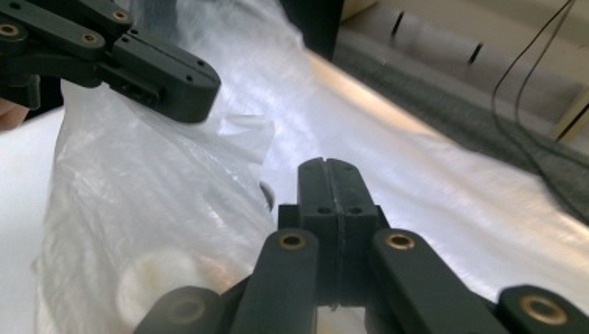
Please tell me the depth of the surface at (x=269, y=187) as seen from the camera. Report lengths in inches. roughly 14.4 in
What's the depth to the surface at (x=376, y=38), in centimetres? roughly 171.3 cm
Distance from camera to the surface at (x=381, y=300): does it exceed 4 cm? yes
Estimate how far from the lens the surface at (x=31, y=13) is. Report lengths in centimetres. roughly 12.0 cm
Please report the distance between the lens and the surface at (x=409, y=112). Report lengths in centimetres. roughly 137.5 cm
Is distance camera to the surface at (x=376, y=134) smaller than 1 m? yes
